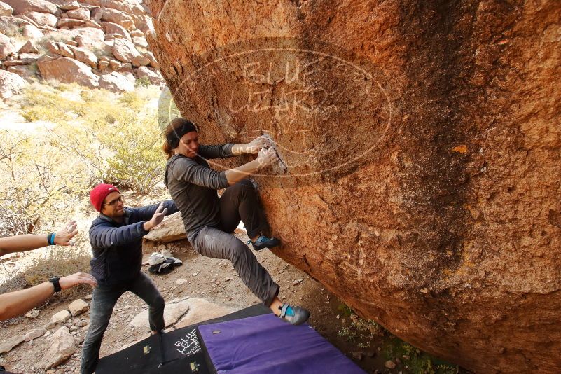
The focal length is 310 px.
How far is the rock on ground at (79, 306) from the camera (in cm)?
404.3
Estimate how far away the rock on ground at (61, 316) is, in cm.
391.5
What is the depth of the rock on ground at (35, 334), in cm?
372.0
